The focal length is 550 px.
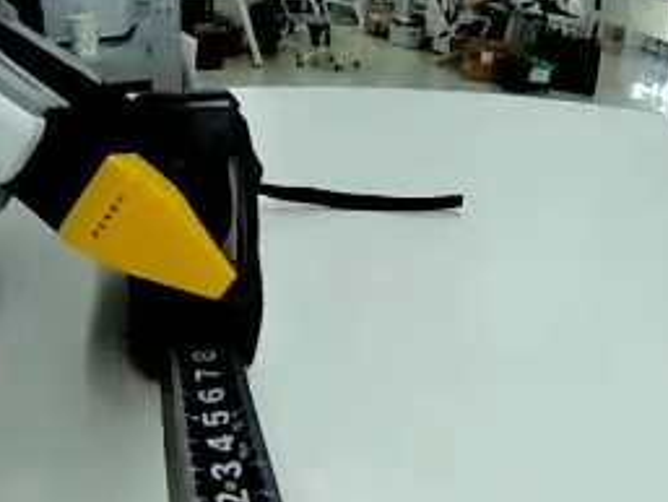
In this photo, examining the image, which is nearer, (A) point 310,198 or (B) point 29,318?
(B) point 29,318

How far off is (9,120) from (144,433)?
0.103 meters

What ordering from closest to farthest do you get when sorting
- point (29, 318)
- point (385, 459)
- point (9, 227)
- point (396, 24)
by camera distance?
1. point (385, 459)
2. point (29, 318)
3. point (9, 227)
4. point (396, 24)

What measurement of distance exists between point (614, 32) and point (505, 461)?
629.9 centimetres

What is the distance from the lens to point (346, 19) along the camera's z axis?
4738 millimetres

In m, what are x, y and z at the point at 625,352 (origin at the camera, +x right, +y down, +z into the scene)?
(0.131, 0.043, 0.219)

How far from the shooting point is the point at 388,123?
0.476 meters

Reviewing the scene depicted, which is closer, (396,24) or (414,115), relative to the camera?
(414,115)

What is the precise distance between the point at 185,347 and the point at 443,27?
5369mm

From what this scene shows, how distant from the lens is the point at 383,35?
18.080ft

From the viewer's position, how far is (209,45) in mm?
4219

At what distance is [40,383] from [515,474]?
165 millimetres

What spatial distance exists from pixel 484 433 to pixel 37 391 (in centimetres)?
15.5

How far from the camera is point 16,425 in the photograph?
0.153 meters

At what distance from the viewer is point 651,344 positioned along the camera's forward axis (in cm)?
22.5

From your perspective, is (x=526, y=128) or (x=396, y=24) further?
(x=396, y=24)

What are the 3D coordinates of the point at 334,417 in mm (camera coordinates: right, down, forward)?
(1, 55, 176)

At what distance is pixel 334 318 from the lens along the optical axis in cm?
22.2

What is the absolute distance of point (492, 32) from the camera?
4.774 metres

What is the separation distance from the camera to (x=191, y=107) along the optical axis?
0.173m

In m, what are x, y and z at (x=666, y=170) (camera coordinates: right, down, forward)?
(0.336, -0.083, 0.476)

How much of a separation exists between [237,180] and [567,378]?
0.480 feet

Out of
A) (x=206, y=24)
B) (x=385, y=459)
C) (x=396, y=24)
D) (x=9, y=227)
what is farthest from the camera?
(x=396, y=24)
